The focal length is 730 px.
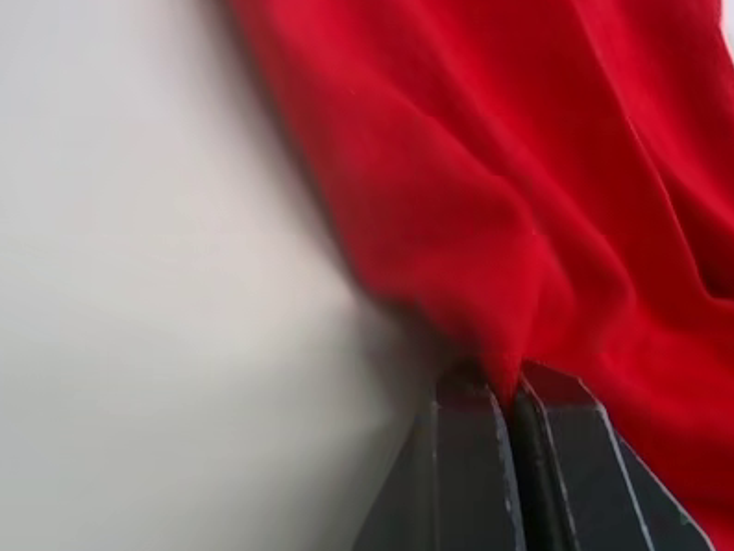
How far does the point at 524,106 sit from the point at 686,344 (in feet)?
0.162

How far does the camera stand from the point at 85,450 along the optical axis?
75mm

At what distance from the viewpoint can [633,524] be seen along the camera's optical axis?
61mm

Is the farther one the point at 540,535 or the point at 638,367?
the point at 638,367

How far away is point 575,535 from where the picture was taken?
5.9 centimetres

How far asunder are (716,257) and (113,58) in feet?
0.372

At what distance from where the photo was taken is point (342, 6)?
107 mm

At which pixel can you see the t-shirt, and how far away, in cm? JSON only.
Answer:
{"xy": [599, 158], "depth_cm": 12.7}

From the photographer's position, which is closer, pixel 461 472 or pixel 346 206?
pixel 461 472

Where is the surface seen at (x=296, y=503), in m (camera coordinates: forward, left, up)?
(0.085, 0.008, -0.027)

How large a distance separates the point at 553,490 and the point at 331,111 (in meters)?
0.056

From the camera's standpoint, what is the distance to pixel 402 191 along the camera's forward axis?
0.095m

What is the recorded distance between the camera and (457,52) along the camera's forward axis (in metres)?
0.124

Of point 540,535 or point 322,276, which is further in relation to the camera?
point 322,276

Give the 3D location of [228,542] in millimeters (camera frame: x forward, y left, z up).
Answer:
(78, 15, -29)

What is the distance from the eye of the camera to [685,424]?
0.104 m

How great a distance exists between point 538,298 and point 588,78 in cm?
5.4

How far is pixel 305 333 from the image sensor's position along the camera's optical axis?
0.320 feet
